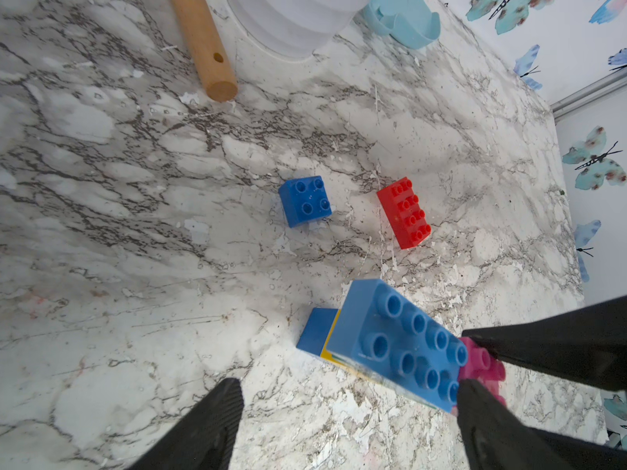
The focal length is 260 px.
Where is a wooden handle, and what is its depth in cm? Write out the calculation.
Position in the image: (199, 28)
Opposite edges: (191, 53), (221, 42)
Size in the image = √((221 − 191)² + (53 − 42)²) = 32 px
Actual size ≈ 2.1 cm
Distance from the camera = focal length × actual size / size in the image = 260 × 2.1 / 32 = 17.1 cm
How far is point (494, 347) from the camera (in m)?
0.118
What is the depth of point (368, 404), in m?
0.232
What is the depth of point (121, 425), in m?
0.142
